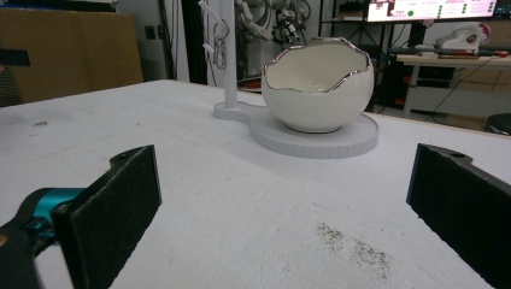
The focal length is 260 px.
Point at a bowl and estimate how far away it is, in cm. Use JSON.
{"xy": [318, 77], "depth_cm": 36.6}
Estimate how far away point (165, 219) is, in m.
0.203
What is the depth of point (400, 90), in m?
2.469
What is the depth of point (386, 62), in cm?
248.5
